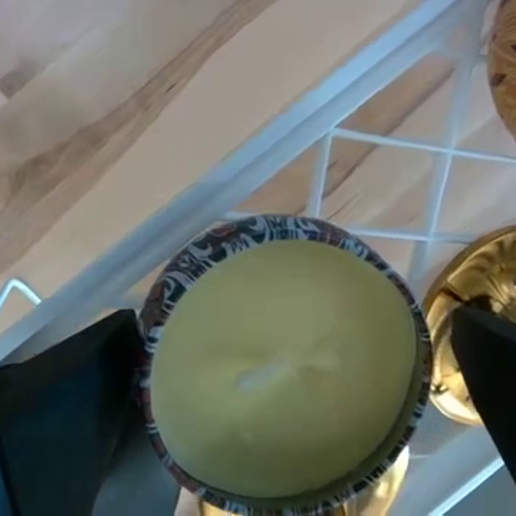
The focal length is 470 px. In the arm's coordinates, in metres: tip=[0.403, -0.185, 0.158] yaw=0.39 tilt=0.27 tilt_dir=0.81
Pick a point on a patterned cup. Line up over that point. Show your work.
Patterned cup: pixel (239, 236)
Going straight down, the gripper lands at: (309, 336)
Error right in the image ~ -0.019 m
Error up in the image ~ 0.026 m
Image right, in the arm's axes = (cos(yaw), sin(yaw)) = (cos(0.39), sin(0.39)) = (0.925, 0.380)
Image up, in the arm's axes = (-sin(yaw), cos(yaw)) = (-0.380, 0.925)
Move = error right * image right + error up * image up = -0.019 * (0.925, 0.380) + 0.026 * (-0.380, 0.925) = (-0.027, 0.017) m
Target = tip + move = (0.403, -0.185) + (-0.027, 0.017) = (0.376, -0.168) m
Length of the move = sqrt((-0.027)**2 + 0.017**2) = 0.032 m
Lined up to begin with (within 0.02 m)? 0.032 >= 0.02, so no
